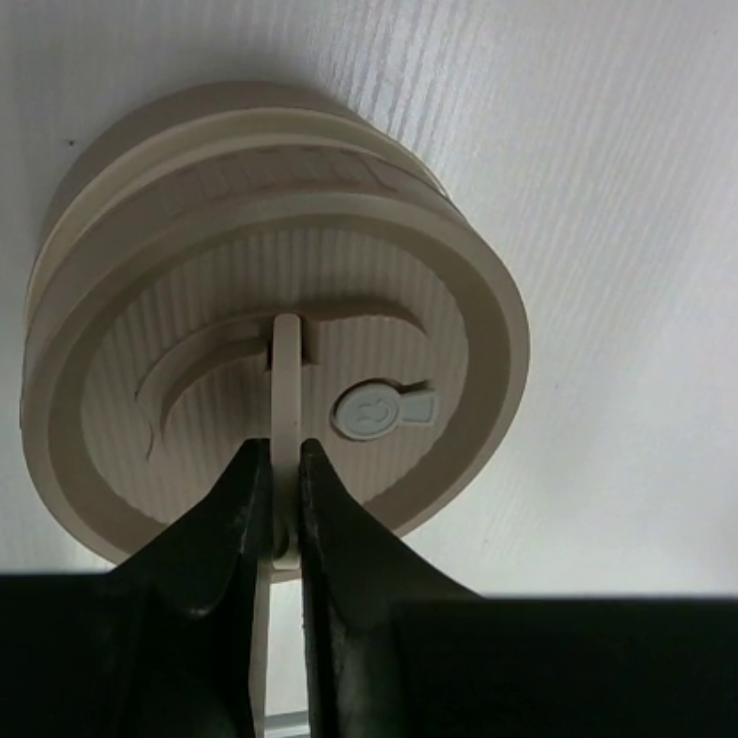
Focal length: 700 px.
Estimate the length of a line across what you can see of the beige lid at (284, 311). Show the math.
Actual size ≈ 10.1 cm
Opposite edges: (27, 335), (515, 290)
Size in pixels = √((515 - 27)² + (335 - 290)²) = 490 px
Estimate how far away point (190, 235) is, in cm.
12.3
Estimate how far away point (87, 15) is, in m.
0.164
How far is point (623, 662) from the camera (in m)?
0.031
